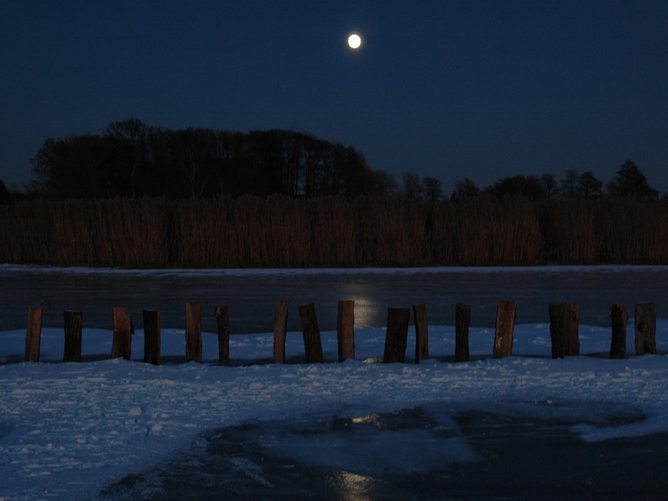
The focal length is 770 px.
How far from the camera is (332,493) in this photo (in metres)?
3.42

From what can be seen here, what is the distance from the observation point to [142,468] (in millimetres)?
3769

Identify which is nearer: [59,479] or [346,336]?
[59,479]

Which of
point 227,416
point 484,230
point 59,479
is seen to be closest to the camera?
point 59,479

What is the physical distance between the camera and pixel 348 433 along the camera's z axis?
4363 millimetres

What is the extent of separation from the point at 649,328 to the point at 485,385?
208 cm

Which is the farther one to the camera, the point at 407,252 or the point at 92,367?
the point at 407,252

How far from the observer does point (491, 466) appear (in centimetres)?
375

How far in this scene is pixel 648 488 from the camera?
3.43 metres

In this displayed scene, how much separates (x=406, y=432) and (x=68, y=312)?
3.42 m

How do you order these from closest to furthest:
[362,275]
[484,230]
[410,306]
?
[410,306], [362,275], [484,230]

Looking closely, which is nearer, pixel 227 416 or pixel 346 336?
pixel 227 416

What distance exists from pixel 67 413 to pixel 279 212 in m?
14.8

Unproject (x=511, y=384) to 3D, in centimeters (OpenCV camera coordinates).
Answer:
(127, 96, 550)

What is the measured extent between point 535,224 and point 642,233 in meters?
2.74

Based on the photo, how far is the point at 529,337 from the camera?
25.2 feet

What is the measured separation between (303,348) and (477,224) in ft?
41.7

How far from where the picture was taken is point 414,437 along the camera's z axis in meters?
4.27

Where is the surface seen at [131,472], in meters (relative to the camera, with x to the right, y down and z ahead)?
(-0.97, 1.07, 3.71)

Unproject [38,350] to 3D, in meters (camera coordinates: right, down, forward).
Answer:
(-2.57, 0.87, 6.73)

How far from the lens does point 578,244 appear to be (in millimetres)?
19449

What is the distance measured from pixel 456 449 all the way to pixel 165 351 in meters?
3.88

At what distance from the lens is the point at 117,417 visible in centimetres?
465
